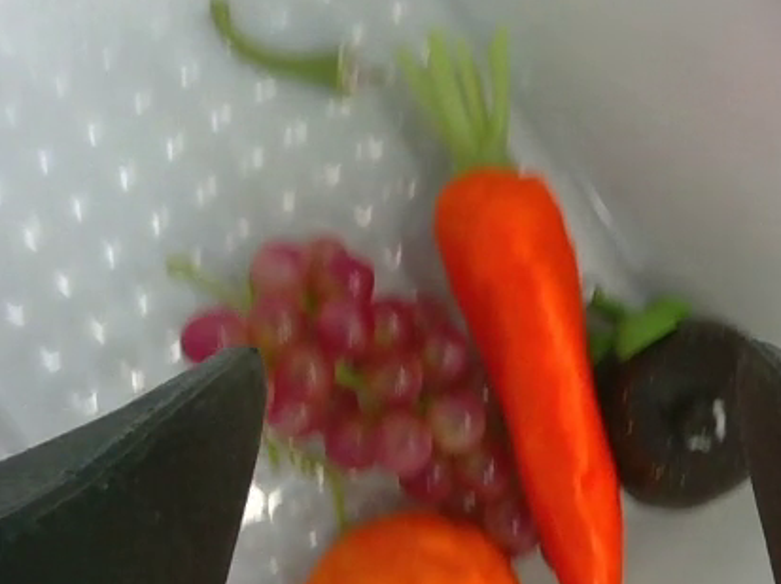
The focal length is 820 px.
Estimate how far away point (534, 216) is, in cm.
25.0
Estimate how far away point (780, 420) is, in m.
0.125
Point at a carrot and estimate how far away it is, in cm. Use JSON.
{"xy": [503, 242], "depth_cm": 24.7}
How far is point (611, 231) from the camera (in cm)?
30.0
